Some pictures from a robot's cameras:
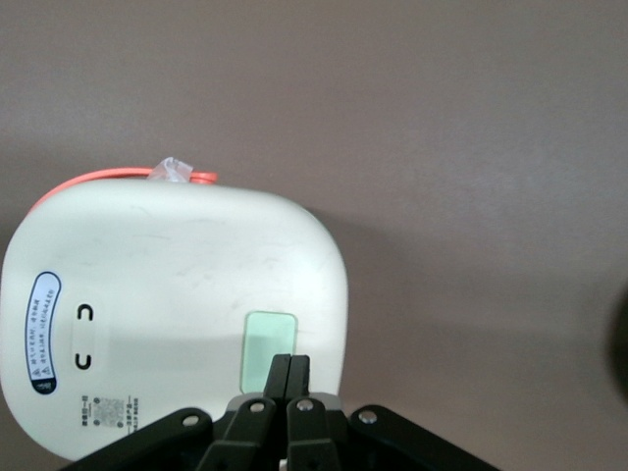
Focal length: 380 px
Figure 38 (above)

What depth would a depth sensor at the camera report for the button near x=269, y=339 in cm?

The camera sees the button near x=269, y=339 at a depth of 18.8 cm.

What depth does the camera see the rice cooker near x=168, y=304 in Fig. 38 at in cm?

Seen from the camera, the rice cooker near x=168, y=304 in Fig. 38 lies at a depth of 18.5 cm.

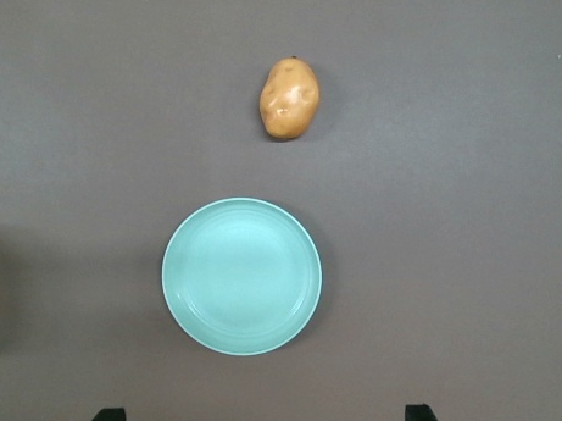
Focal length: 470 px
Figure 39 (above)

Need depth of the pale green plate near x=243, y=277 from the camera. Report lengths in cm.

The scene depth at the pale green plate near x=243, y=277 is 59.2 cm.

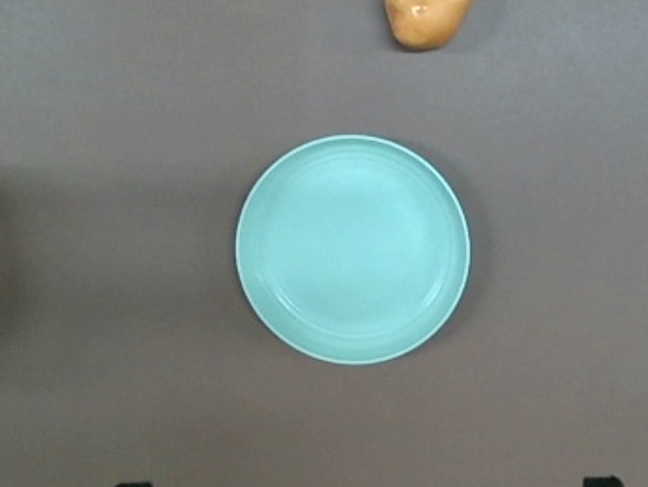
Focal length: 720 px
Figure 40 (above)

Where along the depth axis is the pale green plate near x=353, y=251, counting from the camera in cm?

The scene depth at the pale green plate near x=353, y=251 is 62.5 cm.

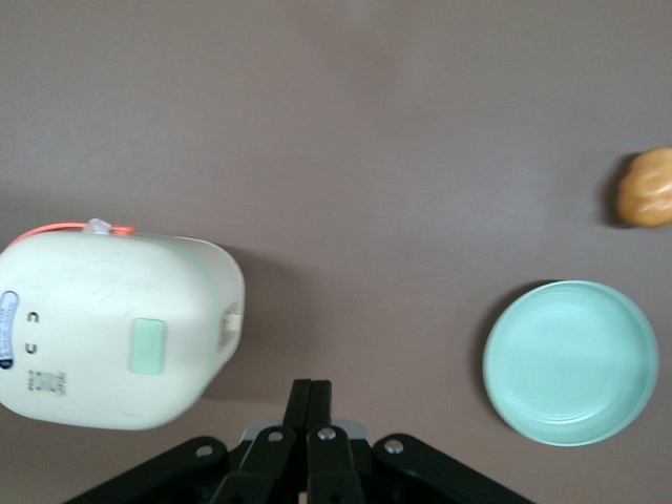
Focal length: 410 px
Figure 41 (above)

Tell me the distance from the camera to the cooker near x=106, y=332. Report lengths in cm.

The scene depth at the cooker near x=106, y=332 is 31.4 cm.

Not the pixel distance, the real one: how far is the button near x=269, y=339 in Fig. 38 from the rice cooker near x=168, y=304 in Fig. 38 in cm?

Going straight from the button near x=269, y=339 in Fig. 38 to the rice cooker near x=168, y=304 in Fig. 38 covers 5.2 cm.

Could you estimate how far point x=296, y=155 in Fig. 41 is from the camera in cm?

The image puts point x=296, y=155 in Fig. 41 at a depth of 48.6 cm.

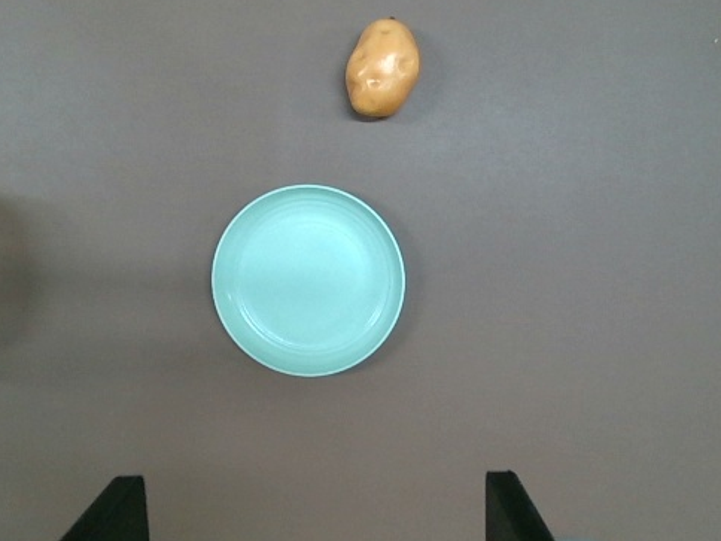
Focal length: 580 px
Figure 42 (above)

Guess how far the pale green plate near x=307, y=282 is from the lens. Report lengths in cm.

The pale green plate near x=307, y=282 sits 59.9 cm from the camera.

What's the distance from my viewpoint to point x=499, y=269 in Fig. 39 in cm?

From where the picture was taken, point x=499, y=269 in Fig. 39 is about 58.6 cm away.

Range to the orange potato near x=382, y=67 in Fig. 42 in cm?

Measured from the camera, the orange potato near x=382, y=67 in Fig. 42 is 52.9 cm away.

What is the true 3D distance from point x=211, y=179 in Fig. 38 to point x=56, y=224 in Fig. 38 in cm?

As the crow flies, point x=211, y=179 in Fig. 38 to point x=56, y=224 in Fig. 38 is 8.2 cm.

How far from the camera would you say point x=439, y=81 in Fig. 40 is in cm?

Point x=439, y=81 in Fig. 40 appears at a camera distance of 59.5 cm.

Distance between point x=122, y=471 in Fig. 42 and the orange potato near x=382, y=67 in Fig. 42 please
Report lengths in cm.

The real-world distance between point x=122, y=471 in Fig. 42 and the orange potato near x=382, y=67 in Fig. 42 is approximately 51.3 cm.

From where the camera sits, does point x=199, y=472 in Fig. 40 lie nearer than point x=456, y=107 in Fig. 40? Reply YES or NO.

NO

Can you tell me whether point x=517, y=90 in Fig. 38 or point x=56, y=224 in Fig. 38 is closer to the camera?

Between point x=517, y=90 in Fig. 38 and point x=56, y=224 in Fig. 38, the lens is nearest to point x=56, y=224 in Fig. 38.

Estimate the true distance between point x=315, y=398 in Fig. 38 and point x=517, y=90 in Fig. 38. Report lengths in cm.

Straight-line distance, point x=315, y=398 in Fig. 38 to point x=517, y=90 in Fig. 38: 35.9 cm.

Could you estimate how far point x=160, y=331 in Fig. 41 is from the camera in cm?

The z-distance from the camera to point x=160, y=331 in Fig. 41 is 31.5 cm.

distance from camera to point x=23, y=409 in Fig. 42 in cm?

The camera is separated from point x=23, y=409 in Fig. 42 by 63.1 cm.

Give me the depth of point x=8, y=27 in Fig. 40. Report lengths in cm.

Point x=8, y=27 in Fig. 40 appears at a camera distance of 63.9 cm.

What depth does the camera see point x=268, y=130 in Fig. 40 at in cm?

The distance from the camera to point x=268, y=130 in Fig. 40 is 62.4 cm.

